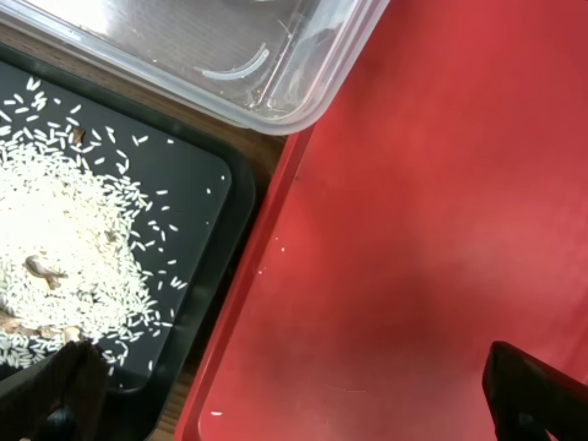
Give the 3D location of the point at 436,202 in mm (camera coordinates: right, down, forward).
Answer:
(96, -12, 267)

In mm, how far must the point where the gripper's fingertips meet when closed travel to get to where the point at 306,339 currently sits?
184

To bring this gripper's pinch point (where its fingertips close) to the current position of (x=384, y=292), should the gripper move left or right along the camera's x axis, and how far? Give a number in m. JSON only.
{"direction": "right", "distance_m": 0.063}

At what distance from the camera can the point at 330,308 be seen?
0.885 ft

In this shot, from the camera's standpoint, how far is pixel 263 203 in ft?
0.761

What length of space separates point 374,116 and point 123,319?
0.652 feet

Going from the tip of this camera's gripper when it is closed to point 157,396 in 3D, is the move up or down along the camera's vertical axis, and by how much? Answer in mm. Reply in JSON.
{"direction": "down", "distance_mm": 72}

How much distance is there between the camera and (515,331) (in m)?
0.305

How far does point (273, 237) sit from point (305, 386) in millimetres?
113

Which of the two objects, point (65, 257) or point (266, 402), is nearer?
point (65, 257)

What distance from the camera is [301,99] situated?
0.144m

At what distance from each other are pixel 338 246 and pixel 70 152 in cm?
16.7

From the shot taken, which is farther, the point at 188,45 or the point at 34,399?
the point at 188,45

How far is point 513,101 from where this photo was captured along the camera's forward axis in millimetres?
260

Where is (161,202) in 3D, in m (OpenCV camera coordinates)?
(-0.078, -0.010, 0.233)

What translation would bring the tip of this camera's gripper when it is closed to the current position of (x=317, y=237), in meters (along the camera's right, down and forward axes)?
(0.016, -0.023, 0.161)

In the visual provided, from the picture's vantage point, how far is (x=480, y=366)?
30.7 cm

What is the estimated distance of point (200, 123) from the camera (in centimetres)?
22.7

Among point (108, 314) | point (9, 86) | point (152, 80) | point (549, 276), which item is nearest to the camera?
point (152, 80)

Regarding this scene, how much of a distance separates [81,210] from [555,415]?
8.95 inches

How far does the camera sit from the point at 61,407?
80 millimetres

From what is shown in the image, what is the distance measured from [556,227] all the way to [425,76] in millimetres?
153

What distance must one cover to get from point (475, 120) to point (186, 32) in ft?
0.609

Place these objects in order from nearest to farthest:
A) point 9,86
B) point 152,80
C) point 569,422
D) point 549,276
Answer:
point 569,422 < point 152,80 < point 9,86 < point 549,276

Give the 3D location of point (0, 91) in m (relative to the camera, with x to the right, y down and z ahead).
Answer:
(-0.152, -0.067, 0.204)

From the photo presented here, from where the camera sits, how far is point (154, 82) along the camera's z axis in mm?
123
